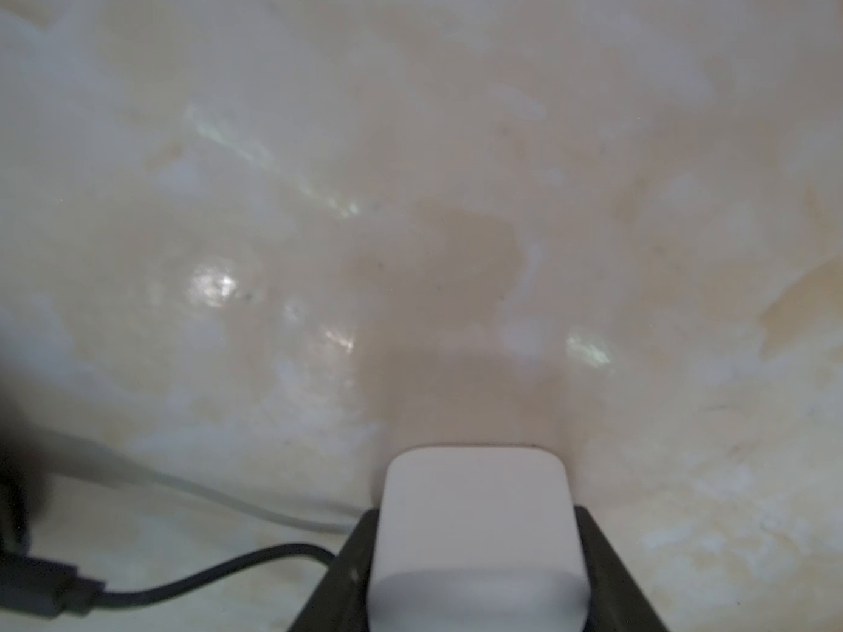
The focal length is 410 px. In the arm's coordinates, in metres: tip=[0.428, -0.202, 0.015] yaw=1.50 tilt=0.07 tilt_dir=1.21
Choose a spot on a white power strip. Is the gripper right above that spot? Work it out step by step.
White power strip: pixel (471, 570)
Spot straight below the gripper: (478, 532)
Error right in the image ≈ -0.002 m
Error up in the image ≈ 0.021 m (measured parallel to the ground, though from here the point appears below the landing spot)
Image right, in the arm's axes = (cos(yaw), sin(yaw)) = (cos(1.50), sin(1.50)) = (0.071, 0.997)
Image up, in the arm's axes = (-sin(yaw), cos(yaw)) = (-0.997, 0.071)
Move = error right × image right + error up × image up = -0.002 × (0.071, 0.997) + 0.021 × (-0.997, 0.071) = (-0.021, -0.001) m
Goal = tip + move = (0.428, -0.202) + (-0.021, -0.001) = (0.407, -0.203) m
Distance to move = √((-0.021)² + (-0.001)²) = 0.021 m
Lined up (within 0.02 m)? 0.021 ≥ 0.02, so no
